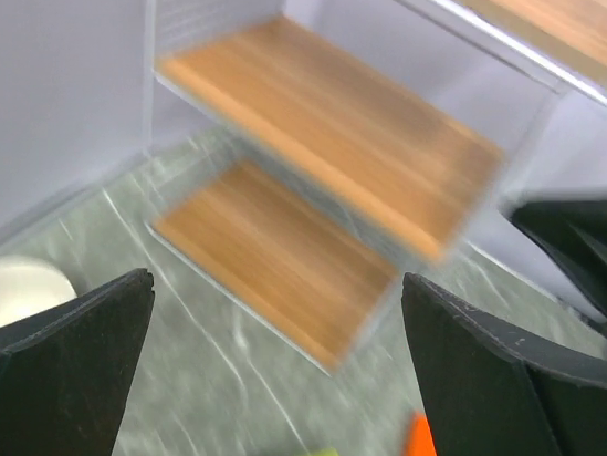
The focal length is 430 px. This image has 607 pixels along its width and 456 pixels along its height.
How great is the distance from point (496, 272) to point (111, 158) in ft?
1.992

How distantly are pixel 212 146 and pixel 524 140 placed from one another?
45.7cm

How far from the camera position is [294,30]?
18.45 inches

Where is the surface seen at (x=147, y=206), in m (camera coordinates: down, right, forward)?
(-0.029, -0.211, 0.581)

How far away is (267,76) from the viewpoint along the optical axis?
1.326 ft

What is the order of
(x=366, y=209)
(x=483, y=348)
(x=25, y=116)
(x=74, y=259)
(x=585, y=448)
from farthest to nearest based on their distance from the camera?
(x=74, y=259) > (x=25, y=116) > (x=366, y=209) > (x=483, y=348) > (x=585, y=448)

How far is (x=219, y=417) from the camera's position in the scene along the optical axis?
45.1cm

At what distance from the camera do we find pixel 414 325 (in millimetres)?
136

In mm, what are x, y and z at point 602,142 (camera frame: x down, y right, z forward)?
(-111, 385, 562)

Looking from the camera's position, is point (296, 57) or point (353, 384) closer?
point (296, 57)

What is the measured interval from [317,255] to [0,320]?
1.219 feet

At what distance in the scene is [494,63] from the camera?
0.571m

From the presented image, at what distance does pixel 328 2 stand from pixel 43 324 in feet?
2.152

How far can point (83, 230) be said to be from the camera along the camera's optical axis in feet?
1.752

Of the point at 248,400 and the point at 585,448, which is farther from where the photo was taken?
the point at 248,400

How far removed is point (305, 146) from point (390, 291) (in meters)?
0.318

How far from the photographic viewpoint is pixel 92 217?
548mm

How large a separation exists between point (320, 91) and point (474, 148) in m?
0.160

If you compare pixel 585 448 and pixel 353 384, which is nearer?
pixel 585 448

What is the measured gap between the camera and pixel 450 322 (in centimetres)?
10.4

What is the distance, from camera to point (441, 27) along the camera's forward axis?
1.894ft

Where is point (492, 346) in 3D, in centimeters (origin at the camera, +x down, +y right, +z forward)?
(2.3, 3.7, 8.5)

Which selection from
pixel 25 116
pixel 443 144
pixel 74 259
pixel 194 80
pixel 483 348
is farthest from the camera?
pixel 74 259
